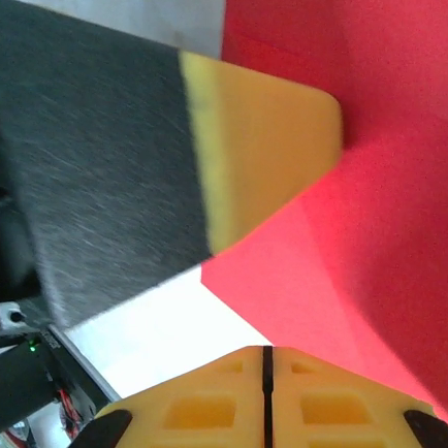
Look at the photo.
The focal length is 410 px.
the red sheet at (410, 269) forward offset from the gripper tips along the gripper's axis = 1 centimeter
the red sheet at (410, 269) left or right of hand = right
